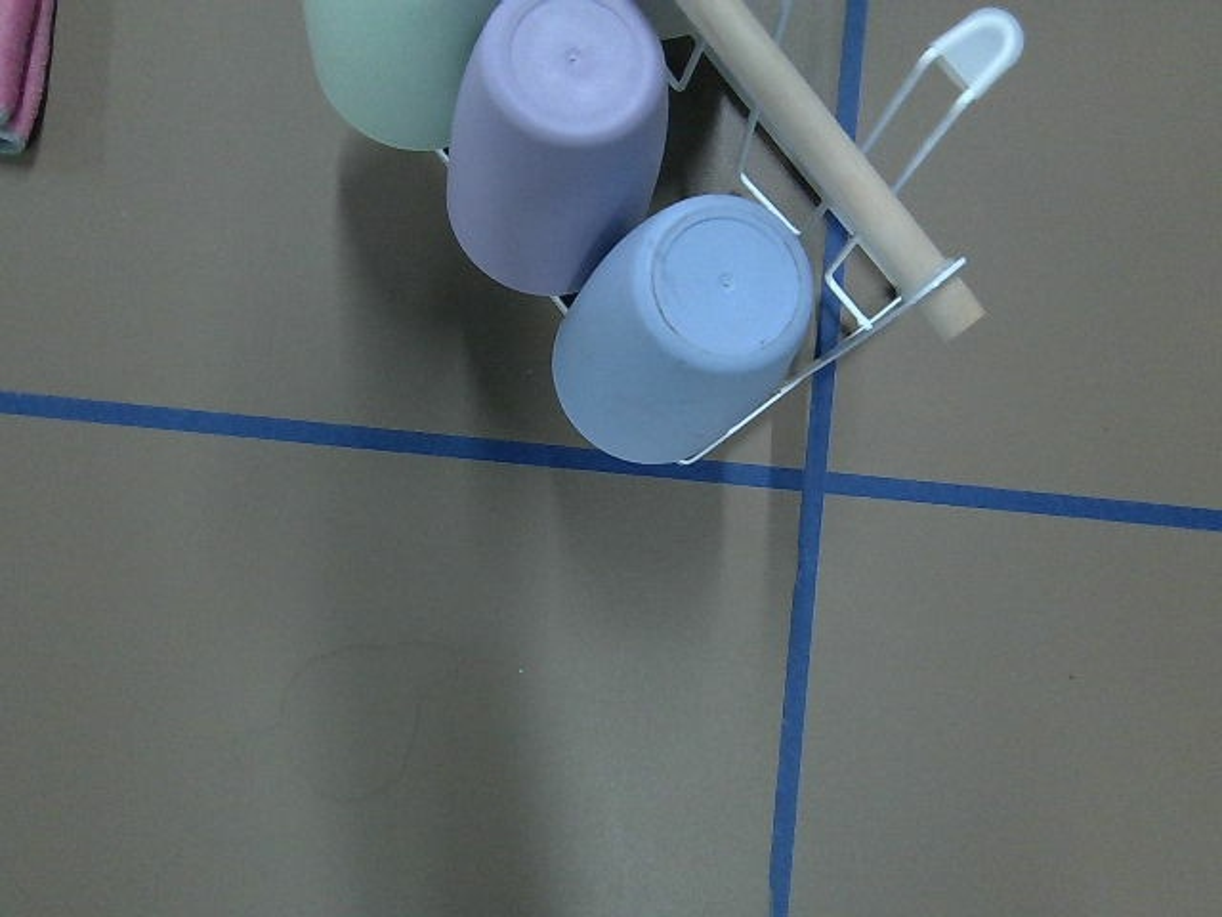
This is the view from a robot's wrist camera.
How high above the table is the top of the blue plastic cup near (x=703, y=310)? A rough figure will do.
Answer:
About 16 cm.
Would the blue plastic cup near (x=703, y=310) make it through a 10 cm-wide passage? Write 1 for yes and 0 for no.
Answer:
1
